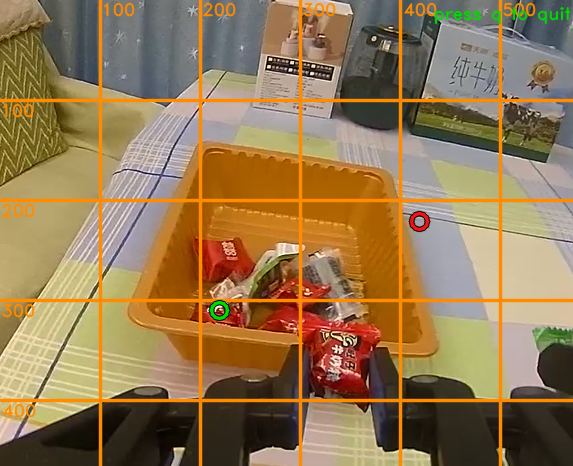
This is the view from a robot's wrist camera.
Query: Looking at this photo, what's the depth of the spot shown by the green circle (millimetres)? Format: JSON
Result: {"answer_mm": 377}
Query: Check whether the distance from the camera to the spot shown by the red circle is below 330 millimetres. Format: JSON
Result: {"answer": false}
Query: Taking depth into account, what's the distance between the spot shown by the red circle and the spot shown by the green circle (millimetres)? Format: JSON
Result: {"answer_mm": 304}
